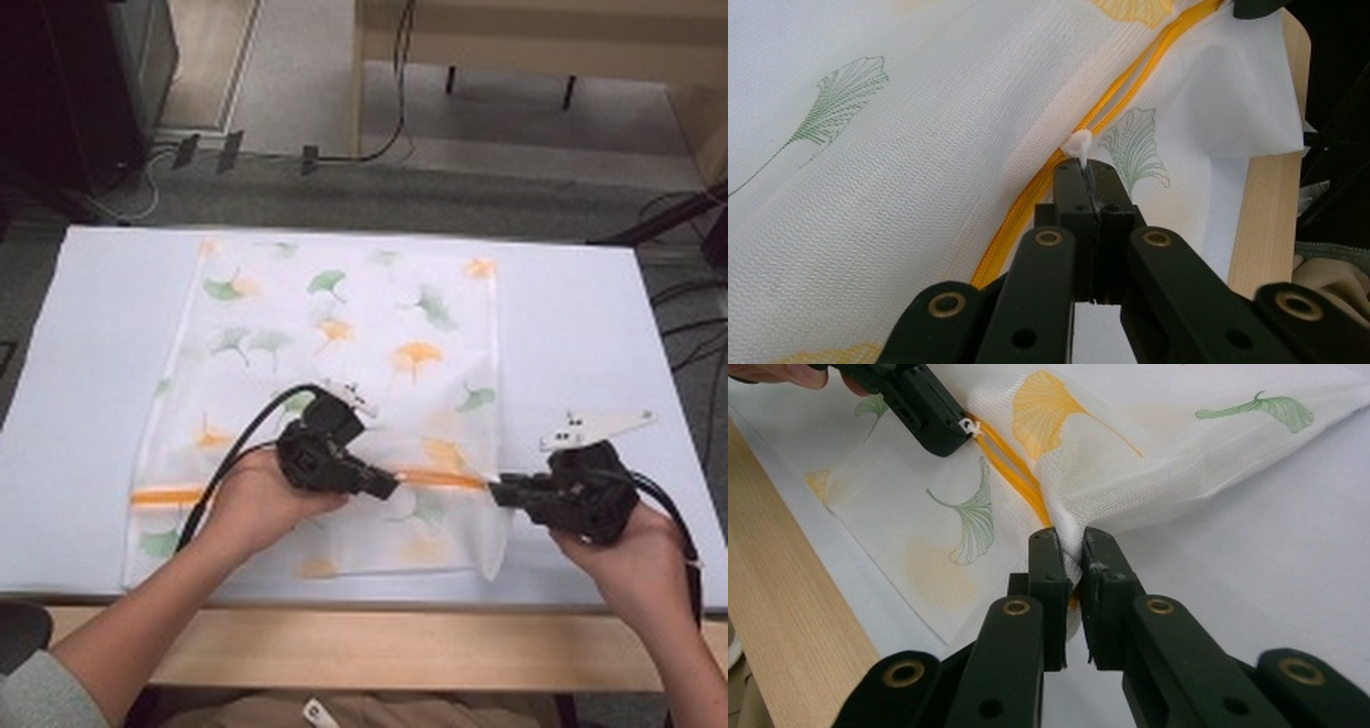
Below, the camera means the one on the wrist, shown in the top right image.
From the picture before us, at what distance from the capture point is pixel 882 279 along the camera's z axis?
0.280 feet

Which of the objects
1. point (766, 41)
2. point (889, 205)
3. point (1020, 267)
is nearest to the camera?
point (1020, 267)

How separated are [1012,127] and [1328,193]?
1.490m

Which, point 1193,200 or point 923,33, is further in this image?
point 1193,200

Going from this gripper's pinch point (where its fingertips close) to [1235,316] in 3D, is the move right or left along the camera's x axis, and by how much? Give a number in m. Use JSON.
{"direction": "right", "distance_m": 0.019}

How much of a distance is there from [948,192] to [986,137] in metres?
0.019

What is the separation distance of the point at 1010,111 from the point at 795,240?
6.5 centimetres

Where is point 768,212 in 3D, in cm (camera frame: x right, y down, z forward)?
(-7.2, 0.8, 8.3)

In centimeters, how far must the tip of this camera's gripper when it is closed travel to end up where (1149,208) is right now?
6.3

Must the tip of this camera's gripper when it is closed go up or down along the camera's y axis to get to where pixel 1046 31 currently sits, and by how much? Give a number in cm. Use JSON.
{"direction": "up", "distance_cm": 5.5}

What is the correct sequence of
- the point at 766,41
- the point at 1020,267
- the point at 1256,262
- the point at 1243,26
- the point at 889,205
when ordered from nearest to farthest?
the point at 1020,267 → the point at 889,205 → the point at 766,41 → the point at 1243,26 → the point at 1256,262

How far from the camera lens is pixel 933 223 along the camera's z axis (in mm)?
92

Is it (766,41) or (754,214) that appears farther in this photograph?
(766,41)

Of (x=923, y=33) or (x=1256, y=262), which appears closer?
(x=923, y=33)

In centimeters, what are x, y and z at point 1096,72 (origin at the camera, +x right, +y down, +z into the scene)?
(1.6, -3.8, 11.3)

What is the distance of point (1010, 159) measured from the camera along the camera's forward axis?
10.3 centimetres

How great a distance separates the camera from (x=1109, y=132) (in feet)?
0.469

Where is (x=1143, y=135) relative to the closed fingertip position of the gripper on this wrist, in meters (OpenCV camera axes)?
(0.037, -0.030, 0.049)

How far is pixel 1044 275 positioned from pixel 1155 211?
11.5 cm

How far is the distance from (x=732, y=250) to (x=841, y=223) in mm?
22

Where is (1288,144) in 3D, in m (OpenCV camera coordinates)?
(0.123, -0.019, 0.167)

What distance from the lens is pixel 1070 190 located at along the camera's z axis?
0.300 ft

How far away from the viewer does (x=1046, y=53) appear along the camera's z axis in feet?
0.338

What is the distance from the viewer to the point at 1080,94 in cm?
11.2

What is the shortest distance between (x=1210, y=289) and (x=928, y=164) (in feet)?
0.261

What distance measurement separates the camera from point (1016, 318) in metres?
0.052

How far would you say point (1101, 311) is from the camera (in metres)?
0.130
